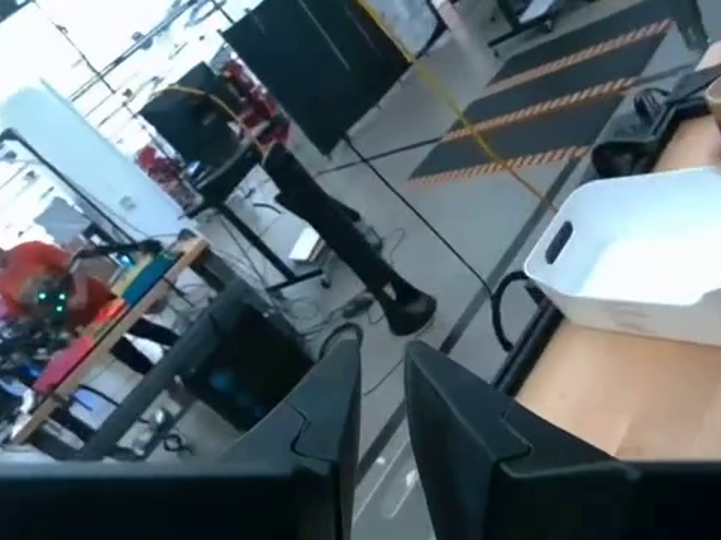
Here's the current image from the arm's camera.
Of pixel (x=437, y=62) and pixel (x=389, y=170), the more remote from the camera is pixel (x=437, y=62).
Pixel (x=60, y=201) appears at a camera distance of 3.54 metres.
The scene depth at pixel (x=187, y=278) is 2.93 metres.
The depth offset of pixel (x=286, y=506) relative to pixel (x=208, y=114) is -3.11 metres.
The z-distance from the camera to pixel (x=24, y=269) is 2.86 metres.
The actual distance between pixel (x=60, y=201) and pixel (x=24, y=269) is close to 0.87 metres.
